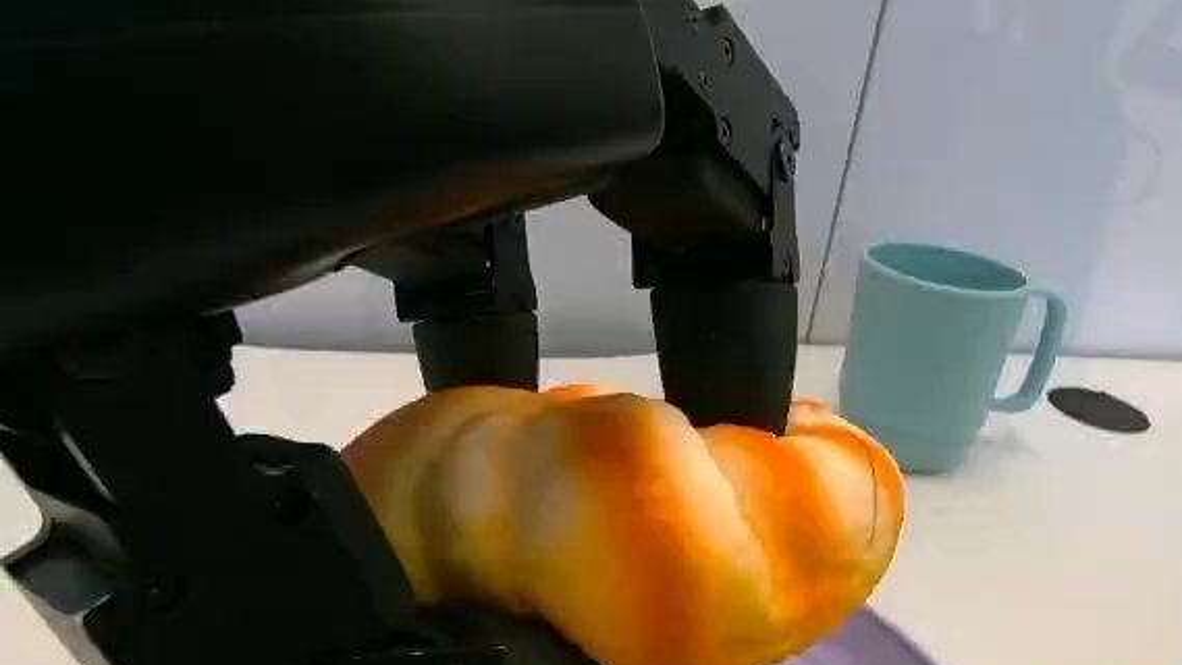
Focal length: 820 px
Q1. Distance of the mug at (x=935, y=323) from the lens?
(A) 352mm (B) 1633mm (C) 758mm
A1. (A)

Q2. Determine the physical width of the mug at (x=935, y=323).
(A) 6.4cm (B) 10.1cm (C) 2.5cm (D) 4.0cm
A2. (B)

